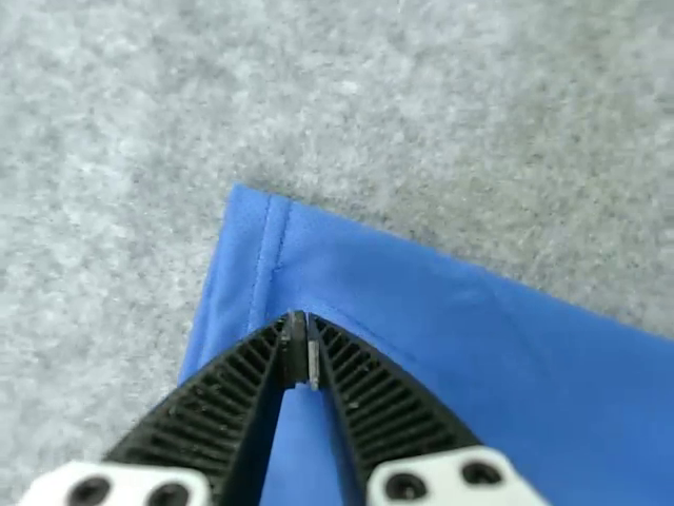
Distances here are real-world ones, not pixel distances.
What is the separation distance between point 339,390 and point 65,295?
11.7 cm

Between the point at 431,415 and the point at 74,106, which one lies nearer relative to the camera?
the point at 431,415

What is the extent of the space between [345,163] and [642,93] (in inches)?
4.00

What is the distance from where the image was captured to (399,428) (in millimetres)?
87

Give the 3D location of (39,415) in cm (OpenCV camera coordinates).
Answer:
(-10.2, 6.0, 17.2)

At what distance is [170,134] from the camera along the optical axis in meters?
0.16

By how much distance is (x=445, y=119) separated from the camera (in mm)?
161

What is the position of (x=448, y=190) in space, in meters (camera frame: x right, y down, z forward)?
(0.043, -0.020, 0.165)

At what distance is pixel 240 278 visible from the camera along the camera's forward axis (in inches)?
5.84

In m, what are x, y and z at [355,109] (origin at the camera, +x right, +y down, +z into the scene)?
(0.010, -0.046, 0.161)

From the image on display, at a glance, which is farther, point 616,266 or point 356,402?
point 616,266

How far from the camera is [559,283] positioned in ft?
0.56

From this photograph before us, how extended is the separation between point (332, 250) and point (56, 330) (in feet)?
0.34

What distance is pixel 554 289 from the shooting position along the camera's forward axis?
17.1 centimetres

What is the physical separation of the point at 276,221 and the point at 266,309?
27 mm

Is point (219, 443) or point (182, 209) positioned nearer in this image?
point (219, 443)

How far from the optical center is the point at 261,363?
4.26 inches

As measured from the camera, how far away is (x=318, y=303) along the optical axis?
0.15 m

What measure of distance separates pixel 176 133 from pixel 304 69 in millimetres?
48

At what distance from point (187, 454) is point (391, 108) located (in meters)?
0.12

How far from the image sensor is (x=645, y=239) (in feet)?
0.55
